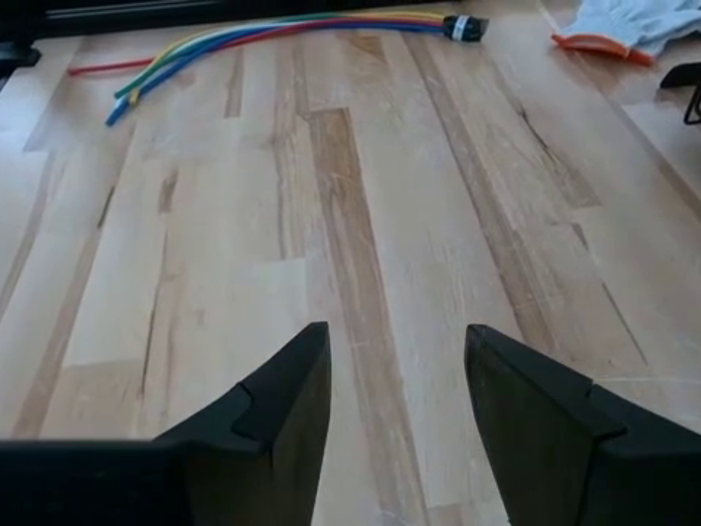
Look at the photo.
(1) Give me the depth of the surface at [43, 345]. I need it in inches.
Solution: About 10.3 in
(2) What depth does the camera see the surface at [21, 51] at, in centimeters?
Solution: About 47.7 cm
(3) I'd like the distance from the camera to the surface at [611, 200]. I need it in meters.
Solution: About 0.313 m
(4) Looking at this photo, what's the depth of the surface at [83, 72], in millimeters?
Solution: About 455 mm
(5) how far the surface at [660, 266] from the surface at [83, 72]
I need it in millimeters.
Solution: About 510 mm
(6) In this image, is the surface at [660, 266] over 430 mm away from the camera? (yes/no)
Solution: No
